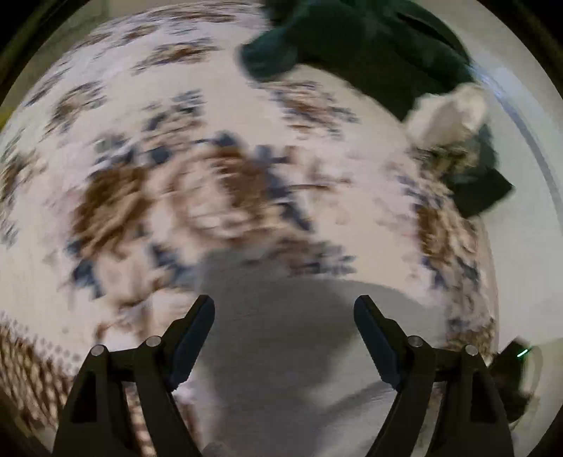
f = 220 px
[request] Looking at this photo, what's the depth of the blurred floral bedspread at x=147, y=196? Tell me briefly.
[reply] The blurred floral bedspread at x=147, y=196 sits about 24.8cm away.
[request] which one is more distant the spot at pixel x=432, y=258 or the spot at pixel x=155, y=186
Tell me briefly.
[reply] My answer is the spot at pixel x=432, y=258.
[request] Estimate the camera's range to the white cloth at x=446, y=112. Tell me briefly.
[reply] About 34.9cm from the camera.
[request] Checking: how far is the spot at pixel x=408, y=311 from the blurred floral bedspread at x=147, y=196? Tell me briefly.
[reply] ~45.9cm
[request] Between the spot at pixel x=254, y=312 and the spot at pixel x=408, y=311, which is further from where the shot was taken? Tell me briefly.
[reply] The spot at pixel x=408, y=311 lies farther out.
[request] Guess how far the spot at pixel x=281, y=291 is from the lens. Tell me briefly.
[reply] It's roughly 27.2cm from the lens.
